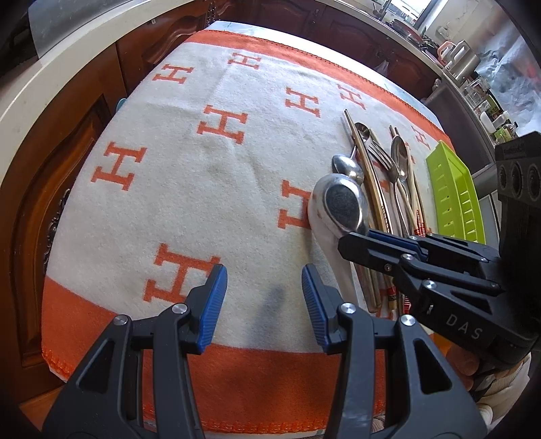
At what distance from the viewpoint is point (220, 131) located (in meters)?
0.187

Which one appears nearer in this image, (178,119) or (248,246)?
(248,246)

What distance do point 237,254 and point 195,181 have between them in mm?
68

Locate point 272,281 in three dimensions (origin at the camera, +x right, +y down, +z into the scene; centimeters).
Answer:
(0.6, 5.2, 14.9)

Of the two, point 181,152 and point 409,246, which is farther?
point 181,152

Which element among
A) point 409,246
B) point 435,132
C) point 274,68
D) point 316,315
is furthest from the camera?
point 435,132

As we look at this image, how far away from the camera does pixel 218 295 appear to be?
3.92 inches

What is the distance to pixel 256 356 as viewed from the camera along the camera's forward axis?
0.406 ft

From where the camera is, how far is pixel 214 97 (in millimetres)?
204

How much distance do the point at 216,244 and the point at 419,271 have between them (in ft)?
0.435

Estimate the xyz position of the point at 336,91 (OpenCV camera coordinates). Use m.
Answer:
(0.111, -0.188, 0.271)

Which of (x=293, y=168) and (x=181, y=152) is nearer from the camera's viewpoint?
(x=181, y=152)

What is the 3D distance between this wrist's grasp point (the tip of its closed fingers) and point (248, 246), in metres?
0.028

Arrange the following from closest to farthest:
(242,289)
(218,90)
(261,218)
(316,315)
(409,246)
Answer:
(316,315) < (409,246) < (242,289) < (261,218) < (218,90)

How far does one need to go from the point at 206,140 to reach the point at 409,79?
1.213 m

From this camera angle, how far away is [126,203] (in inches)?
5.56

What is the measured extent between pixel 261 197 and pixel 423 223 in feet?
0.689

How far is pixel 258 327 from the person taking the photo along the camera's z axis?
13.3 cm

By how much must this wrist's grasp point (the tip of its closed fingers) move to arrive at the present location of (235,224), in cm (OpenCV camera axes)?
(-2.2, -2.6, 2.8)

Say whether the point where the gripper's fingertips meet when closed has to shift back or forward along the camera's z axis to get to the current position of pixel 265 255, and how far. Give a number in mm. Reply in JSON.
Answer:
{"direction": "forward", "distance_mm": 24}

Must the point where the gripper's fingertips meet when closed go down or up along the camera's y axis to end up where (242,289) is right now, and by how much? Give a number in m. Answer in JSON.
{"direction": "down", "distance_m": 0.021}

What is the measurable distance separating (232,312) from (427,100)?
134.2 cm

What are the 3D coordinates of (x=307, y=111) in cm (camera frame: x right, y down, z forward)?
(5.2, -12.2, 22.9)

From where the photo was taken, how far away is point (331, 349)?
6.5 centimetres

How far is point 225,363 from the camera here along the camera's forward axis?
0.117m

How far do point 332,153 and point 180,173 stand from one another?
0.155m

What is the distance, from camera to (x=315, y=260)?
0.163 metres
